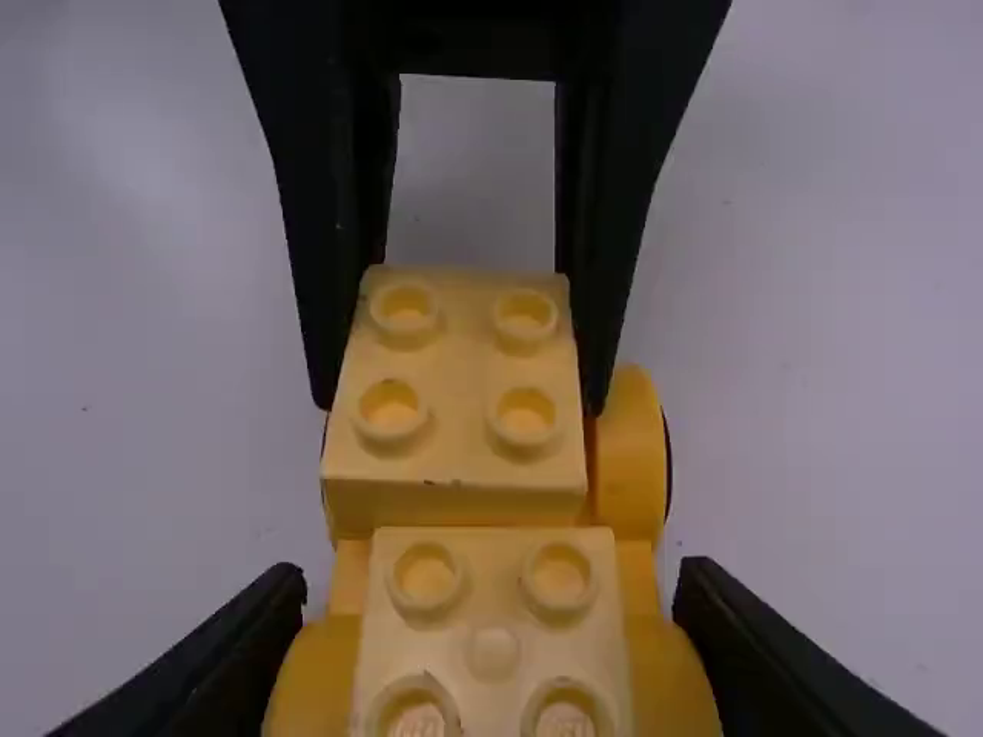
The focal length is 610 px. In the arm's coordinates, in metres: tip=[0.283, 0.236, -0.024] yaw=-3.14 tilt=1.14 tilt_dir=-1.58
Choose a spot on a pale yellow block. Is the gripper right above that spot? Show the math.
Pale yellow block: at (309, 705)
Going straight down, the gripper lands at: (497, 596)
Offset right in the picture ≈ -0.023 m
Offset up in the picture ≈ -0.019 m
Picture right, in the arm's axes = (cos(yaw), sin(yaw)) = (cos(-3.14), sin(-3.14)) = (-1.000, -0.002)
Picture up, in the arm's axes = (-sin(yaw), cos(yaw)) = (0.002, -1.000)
Move = offset right * picture right + offset up * picture up = -0.023 * (-1.000, -0.002) + (-0.019) * (0.002, -1.000) = (0.023, 0.019) m
Goal = tip + move = (0.283, 0.236) + (0.023, 0.019) = (0.306, 0.255) m
Distance to move = sqrt(0.023^2 + 0.019^2) = 0.030 m
Lined up (within 0.02 m)? 0.030 >= 0.02, so no
